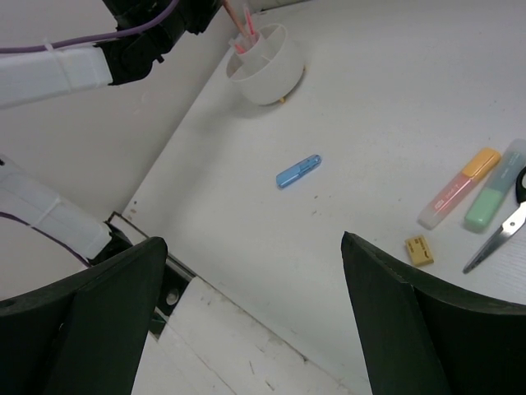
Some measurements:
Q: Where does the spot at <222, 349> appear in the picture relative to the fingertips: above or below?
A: The spot at <222, 349> appears below the fingertips in the picture.
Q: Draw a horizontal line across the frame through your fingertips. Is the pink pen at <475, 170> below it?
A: No.
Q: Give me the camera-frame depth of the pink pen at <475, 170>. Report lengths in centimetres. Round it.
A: Roughly 38 centimetres from the viewpoint.
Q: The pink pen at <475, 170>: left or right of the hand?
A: I'd say right.
